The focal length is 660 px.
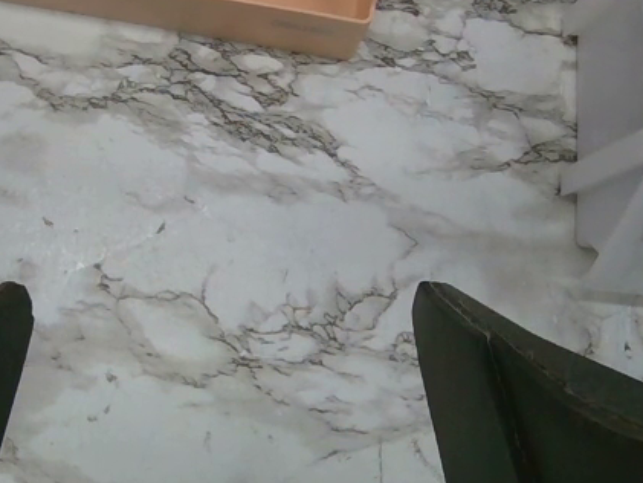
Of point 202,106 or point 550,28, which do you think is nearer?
point 202,106

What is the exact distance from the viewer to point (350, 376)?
325mm

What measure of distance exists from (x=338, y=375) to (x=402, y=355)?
33mm

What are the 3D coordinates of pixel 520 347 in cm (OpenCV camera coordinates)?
(3.0, 1.6, 10.6)

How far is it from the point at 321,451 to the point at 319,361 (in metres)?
0.042

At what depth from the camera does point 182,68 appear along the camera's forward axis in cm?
33.6

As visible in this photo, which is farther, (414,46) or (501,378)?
(414,46)

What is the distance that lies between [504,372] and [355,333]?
0.746ft

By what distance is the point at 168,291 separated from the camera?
31.7 cm

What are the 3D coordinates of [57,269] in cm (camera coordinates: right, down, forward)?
(-12.8, 1.4, 31.0)

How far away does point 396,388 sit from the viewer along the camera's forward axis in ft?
1.076

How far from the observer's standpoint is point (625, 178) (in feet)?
1.004

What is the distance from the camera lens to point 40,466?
0.296 m

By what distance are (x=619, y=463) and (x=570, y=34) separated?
0.345 m

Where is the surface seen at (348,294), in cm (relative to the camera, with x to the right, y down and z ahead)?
(1.3, 2.6, 33.1)

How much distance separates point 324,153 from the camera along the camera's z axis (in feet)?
1.118

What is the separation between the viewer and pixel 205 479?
307 mm

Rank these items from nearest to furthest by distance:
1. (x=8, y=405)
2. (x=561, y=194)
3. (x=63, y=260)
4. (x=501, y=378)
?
1. (x=501, y=378)
2. (x=8, y=405)
3. (x=63, y=260)
4. (x=561, y=194)

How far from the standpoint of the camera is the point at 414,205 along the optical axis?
13.54 inches

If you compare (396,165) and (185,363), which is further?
(396,165)

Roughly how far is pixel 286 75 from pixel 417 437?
7.58 inches

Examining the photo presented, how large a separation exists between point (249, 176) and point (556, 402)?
10.23 inches

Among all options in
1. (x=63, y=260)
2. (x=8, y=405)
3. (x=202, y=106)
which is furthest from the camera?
(x=202, y=106)
